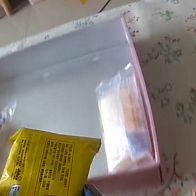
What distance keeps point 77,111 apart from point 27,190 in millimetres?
198

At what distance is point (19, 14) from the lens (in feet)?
3.806

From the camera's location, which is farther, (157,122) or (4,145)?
(4,145)

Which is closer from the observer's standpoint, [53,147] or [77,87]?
[53,147]

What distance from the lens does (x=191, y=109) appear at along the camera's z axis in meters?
0.277

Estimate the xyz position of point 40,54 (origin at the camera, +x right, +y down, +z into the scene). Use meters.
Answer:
(-0.076, -0.059, 0.365)

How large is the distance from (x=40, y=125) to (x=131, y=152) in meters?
0.132

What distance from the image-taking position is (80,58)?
0.370m

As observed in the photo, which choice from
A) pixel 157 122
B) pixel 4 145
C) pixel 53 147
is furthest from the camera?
pixel 4 145

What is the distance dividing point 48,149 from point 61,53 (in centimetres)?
24.1

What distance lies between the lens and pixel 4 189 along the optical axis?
12.5 centimetres

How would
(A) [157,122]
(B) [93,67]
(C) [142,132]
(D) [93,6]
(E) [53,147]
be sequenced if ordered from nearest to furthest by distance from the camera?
(E) [53,147]
(C) [142,132]
(A) [157,122]
(B) [93,67]
(D) [93,6]

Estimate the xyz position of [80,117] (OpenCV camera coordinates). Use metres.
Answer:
(-0.020, 0.022, 0.316)

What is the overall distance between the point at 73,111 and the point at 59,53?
0.090 meters

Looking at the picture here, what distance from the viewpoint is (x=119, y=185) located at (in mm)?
233

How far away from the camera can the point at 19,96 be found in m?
0.365

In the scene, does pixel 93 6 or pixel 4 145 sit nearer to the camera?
pixel 4 145

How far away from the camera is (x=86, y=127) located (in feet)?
1.000

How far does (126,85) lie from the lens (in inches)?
11.51

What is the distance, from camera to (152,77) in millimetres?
317

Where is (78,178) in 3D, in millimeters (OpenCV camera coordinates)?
(-9, 41, 135)

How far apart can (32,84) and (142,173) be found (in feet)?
0.705

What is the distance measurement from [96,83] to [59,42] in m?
0.075
